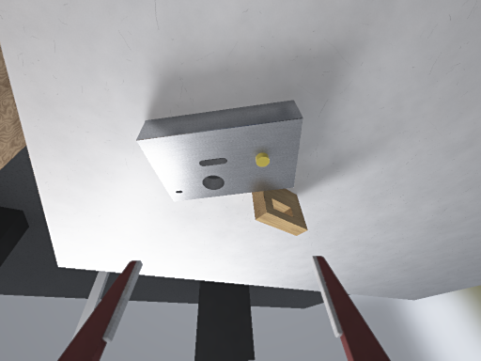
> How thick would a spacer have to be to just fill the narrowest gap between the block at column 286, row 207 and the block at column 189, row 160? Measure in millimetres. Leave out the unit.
6
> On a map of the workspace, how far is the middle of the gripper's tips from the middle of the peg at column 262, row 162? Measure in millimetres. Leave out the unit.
63
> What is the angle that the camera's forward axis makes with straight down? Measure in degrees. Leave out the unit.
48
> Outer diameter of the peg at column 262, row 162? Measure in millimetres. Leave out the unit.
17
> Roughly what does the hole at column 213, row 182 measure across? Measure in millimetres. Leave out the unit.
31
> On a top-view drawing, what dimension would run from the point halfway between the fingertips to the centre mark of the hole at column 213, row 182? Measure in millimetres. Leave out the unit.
91
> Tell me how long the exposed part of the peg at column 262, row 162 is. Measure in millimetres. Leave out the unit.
8
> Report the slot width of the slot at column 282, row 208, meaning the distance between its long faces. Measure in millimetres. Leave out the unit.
19
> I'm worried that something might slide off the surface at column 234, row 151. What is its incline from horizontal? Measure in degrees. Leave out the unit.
0
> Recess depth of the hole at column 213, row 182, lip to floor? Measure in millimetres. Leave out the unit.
21
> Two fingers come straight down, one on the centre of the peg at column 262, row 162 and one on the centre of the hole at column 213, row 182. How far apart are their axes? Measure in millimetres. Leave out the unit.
78
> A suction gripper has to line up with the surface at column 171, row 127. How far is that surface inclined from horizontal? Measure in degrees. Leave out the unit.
90
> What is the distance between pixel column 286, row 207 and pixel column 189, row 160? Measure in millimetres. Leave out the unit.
177
